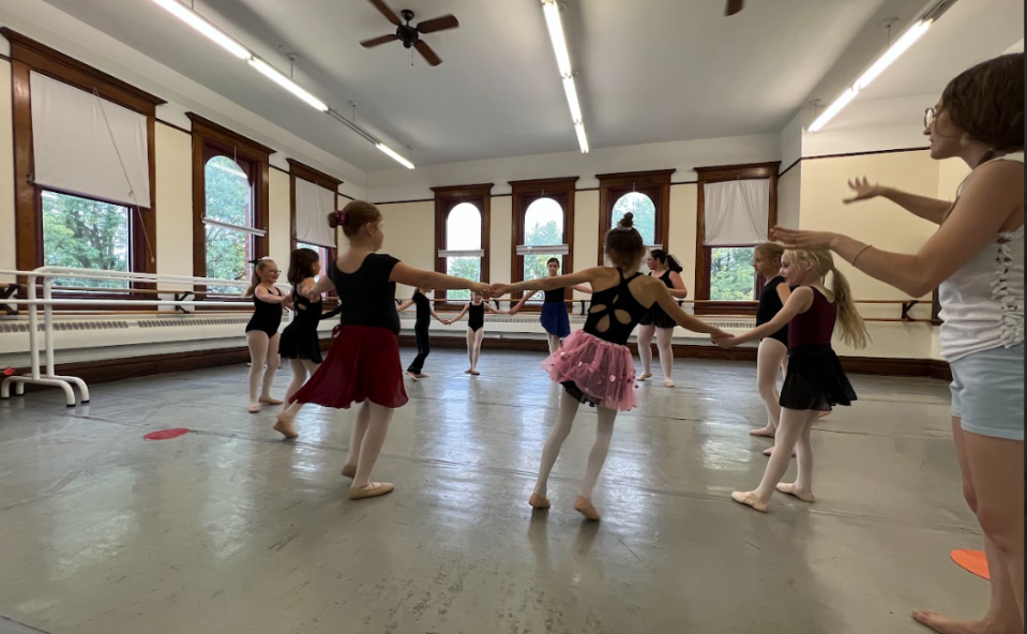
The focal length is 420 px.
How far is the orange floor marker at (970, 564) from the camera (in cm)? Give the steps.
Opposite edges: (949, 553), (989, 572)
Actual span across the line of sight ≈ 15.2 cm
Span in pixels = √((989 − 949)² + (572 − 553)²) = 44 px
Depth = focal length × actual span ÷ span in pixels = 420 × 15.2 ÷ 44 = 145.1 cm
